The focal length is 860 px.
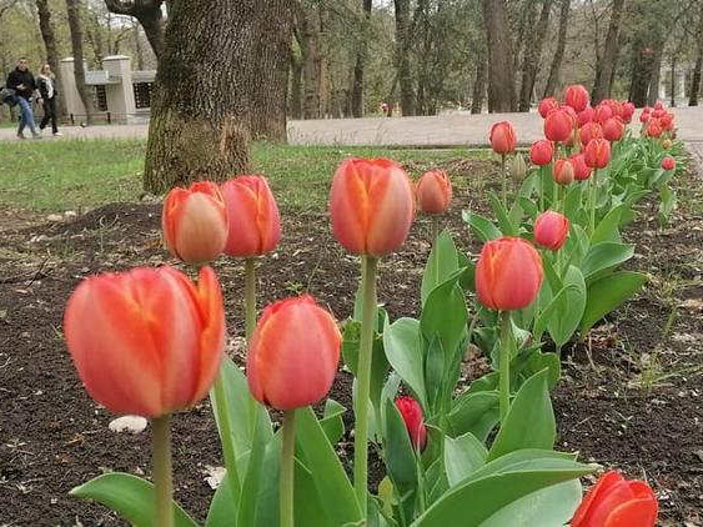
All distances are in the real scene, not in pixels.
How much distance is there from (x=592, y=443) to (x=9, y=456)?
1.50 metres

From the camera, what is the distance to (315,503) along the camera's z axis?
1020 millimetres

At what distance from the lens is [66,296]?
3362 mm

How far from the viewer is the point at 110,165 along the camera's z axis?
30.9ft

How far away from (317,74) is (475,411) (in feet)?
88.0

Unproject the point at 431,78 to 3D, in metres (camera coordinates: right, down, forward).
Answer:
(2.85, -6.62, 30.48)

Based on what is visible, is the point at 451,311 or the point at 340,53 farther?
the point at 340,53

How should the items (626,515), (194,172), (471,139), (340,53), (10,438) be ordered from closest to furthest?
(626,515)
(10,438)
(194,172)
(471,139)
(340,53)

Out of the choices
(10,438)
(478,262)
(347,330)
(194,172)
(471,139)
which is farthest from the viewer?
(471,139)

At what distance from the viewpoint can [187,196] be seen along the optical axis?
3.34 ft

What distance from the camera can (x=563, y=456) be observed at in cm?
109

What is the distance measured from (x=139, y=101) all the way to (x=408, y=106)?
16.4 meters

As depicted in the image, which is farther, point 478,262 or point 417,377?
point 417,377

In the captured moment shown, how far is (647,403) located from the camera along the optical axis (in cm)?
248

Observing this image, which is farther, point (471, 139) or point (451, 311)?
point (471, 139)

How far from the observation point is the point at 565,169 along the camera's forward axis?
283cm

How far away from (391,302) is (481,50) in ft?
89.9

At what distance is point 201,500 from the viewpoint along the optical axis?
1.99 m

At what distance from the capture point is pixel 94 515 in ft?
6.27

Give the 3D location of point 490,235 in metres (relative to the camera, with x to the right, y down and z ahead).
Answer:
(0.48, -0.10, 2.92)

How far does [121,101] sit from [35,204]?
32.6m

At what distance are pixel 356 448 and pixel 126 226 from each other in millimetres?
3817

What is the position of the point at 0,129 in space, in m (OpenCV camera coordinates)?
(-9.54, -3.65, 23.67)
